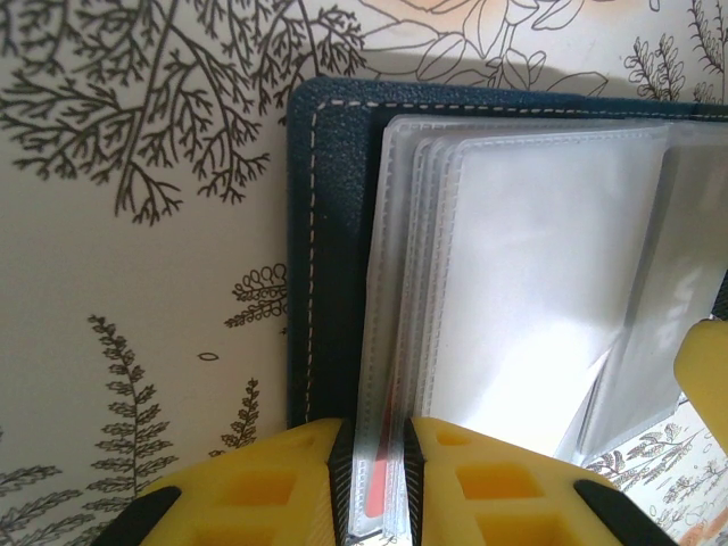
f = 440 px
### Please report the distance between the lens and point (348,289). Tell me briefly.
I'd say 3.0 inches.

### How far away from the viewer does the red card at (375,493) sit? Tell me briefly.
Roughly 3.8 inches.

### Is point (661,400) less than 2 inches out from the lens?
No.

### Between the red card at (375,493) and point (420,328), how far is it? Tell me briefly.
The distance is about 1.7 inches.

